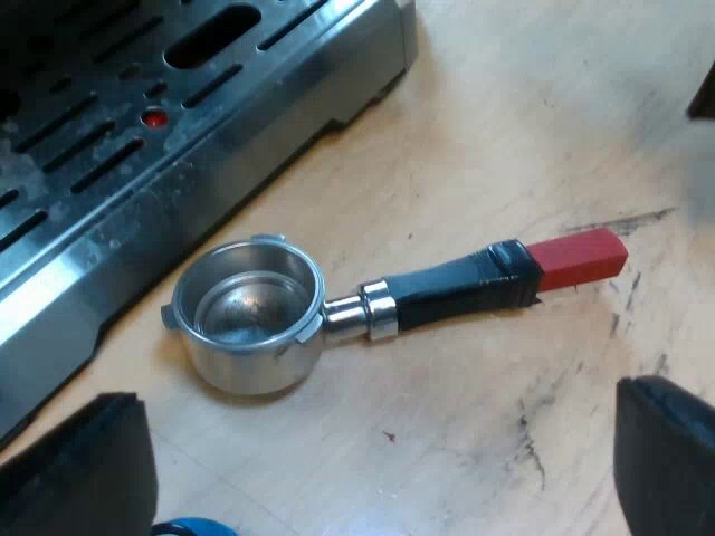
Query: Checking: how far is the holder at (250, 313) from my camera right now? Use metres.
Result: 0.286 m
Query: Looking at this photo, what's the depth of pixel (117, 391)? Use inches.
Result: 11.2 in
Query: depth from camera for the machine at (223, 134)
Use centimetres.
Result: 29.0 cm
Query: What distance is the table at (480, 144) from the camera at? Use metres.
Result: 0.380 m
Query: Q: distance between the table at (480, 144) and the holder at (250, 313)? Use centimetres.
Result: 17.3 cm
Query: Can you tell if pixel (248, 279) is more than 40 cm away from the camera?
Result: No
